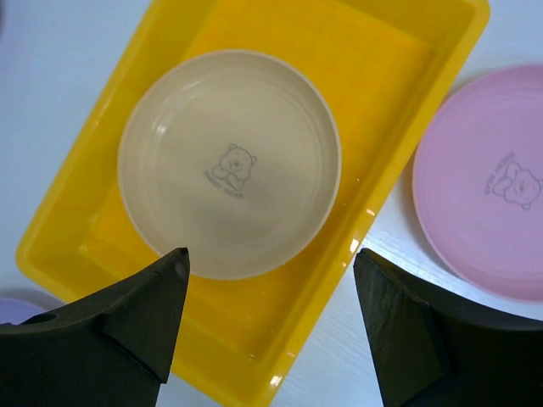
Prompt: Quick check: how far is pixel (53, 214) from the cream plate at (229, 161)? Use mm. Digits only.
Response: 158

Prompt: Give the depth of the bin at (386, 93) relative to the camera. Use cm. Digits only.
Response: 30.7

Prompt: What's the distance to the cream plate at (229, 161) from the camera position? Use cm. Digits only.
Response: 31.1

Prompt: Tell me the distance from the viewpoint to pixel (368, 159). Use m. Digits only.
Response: 0.305

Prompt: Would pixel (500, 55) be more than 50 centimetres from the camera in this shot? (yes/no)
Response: no

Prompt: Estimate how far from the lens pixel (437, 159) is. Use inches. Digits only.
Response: 11.9

